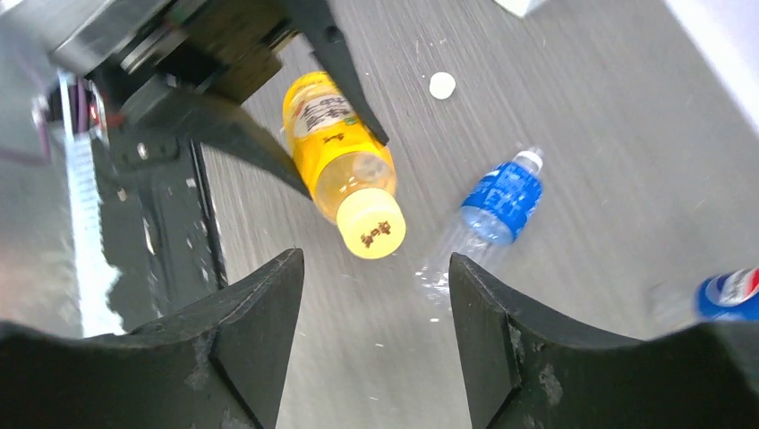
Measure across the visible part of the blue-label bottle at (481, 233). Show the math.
True size ≈ 20.3 cm
Edge pixels: (436, 301), (538, 148)
Size in the image = √((538 − 436)² + (301 − 148)²) = 184 px
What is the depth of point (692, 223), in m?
0.463
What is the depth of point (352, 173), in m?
0.201
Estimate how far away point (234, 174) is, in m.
0.436
